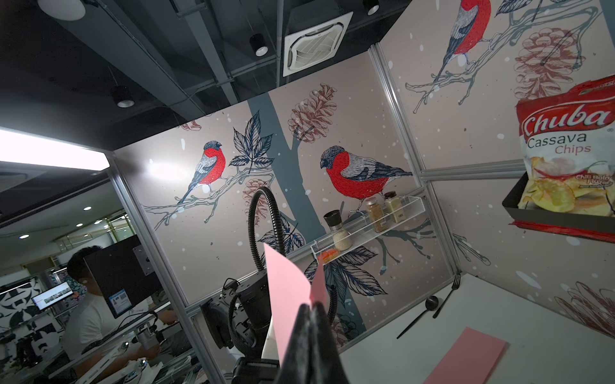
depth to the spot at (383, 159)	90.0 cm
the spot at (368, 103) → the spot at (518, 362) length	85.2 cm
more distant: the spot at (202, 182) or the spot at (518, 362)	The spot at (202, 182)
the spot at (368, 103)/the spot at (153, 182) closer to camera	The spot at (153, 182)
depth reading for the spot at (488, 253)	78.3 cm
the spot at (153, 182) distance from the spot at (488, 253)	121.4 cm
